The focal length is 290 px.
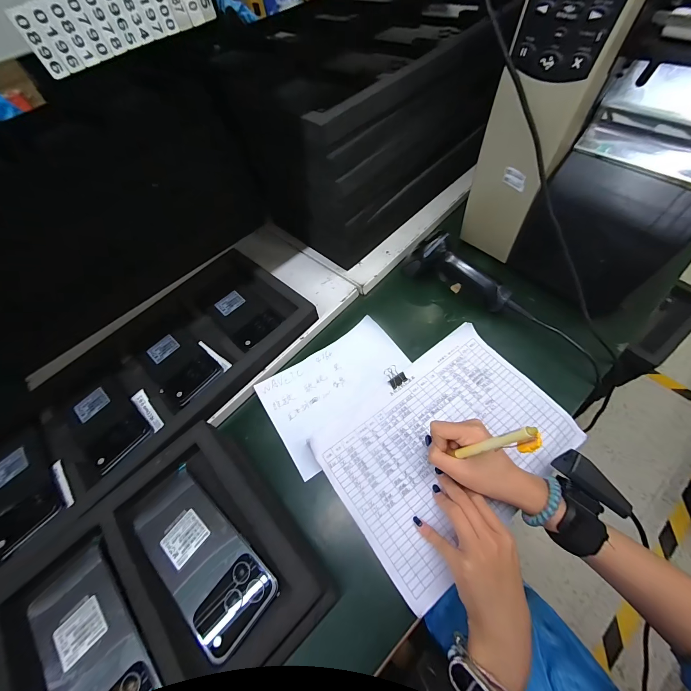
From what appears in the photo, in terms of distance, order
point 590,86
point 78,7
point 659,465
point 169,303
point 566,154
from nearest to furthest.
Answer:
point 78,7 → point 590,86 → point 566,154 → point 169,303 → point 659,465

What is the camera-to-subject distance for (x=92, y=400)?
40.4 centimetres

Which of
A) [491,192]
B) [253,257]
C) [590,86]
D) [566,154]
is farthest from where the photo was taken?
[253,257]

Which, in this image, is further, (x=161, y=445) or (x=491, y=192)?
(x=491, y=192)

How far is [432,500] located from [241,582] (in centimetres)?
21.4

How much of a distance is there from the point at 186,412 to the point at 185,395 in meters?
0.03

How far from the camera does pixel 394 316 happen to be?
1.573 feet

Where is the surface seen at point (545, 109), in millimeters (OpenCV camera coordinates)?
(203, -240, 296)

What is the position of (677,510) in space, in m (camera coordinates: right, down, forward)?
(1.067, 0.530, 0.935)

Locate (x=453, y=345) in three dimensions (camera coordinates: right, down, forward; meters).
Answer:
(0.158, 0.000, 0.428)

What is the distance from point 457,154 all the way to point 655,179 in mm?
302

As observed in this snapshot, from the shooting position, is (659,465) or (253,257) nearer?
(253,257)

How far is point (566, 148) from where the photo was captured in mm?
332

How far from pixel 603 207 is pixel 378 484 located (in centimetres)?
42.6

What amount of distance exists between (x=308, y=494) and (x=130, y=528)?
18.5 cm

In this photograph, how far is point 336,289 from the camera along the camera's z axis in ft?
1.60

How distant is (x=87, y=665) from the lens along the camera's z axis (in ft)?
0.84

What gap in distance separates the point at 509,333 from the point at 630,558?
28.4 centimetres

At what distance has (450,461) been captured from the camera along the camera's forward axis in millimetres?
316

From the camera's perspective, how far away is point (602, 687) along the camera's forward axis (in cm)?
34.5

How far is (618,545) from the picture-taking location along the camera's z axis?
0.937 feet

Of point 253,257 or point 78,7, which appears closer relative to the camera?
point 78,7

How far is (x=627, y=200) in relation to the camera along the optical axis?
1.070 feet
